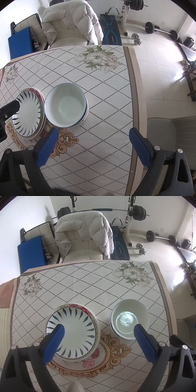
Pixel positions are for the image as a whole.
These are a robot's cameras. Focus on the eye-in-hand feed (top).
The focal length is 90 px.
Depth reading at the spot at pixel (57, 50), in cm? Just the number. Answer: 38.4
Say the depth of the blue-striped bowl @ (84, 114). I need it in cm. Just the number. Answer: 23.4
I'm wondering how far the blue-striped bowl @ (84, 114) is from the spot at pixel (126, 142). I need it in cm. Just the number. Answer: 17.1
